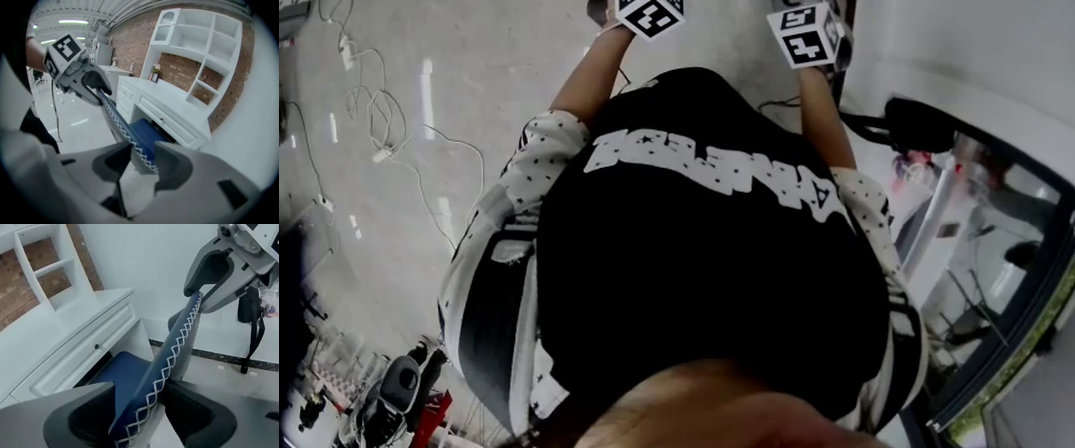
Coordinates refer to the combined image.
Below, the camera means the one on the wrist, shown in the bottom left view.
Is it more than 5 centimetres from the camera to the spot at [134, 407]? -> yes
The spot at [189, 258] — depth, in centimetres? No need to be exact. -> approx. 59 centimetres
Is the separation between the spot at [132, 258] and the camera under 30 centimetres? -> no
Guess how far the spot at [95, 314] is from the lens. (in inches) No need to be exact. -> approx. 17 inches
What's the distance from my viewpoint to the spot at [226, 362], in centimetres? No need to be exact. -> approx. 88 centimetres
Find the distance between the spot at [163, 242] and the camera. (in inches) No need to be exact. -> approx. 23 inches
